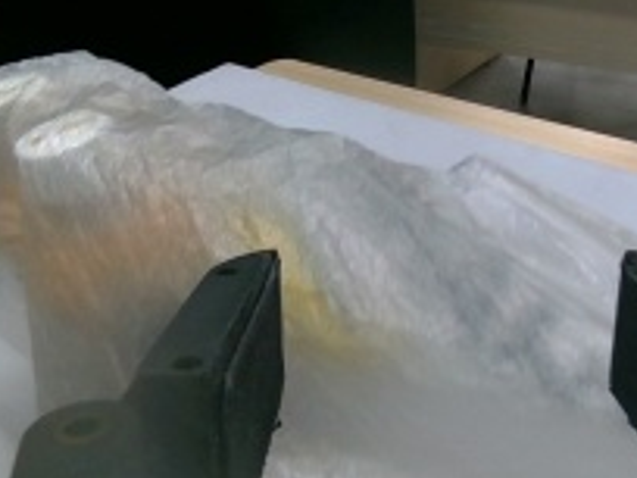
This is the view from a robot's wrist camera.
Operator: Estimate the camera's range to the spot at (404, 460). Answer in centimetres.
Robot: About 28.3cm.
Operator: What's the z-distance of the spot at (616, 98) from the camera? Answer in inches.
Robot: 79.4in from the camera.
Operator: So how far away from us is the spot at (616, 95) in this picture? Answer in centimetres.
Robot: It's roughly 202.9cm from the lens.
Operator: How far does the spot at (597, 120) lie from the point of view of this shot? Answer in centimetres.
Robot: Estimated at 193.7cm.
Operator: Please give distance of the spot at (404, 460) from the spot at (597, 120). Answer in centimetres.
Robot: I get 188.5cm.
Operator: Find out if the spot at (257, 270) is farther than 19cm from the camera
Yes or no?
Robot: no
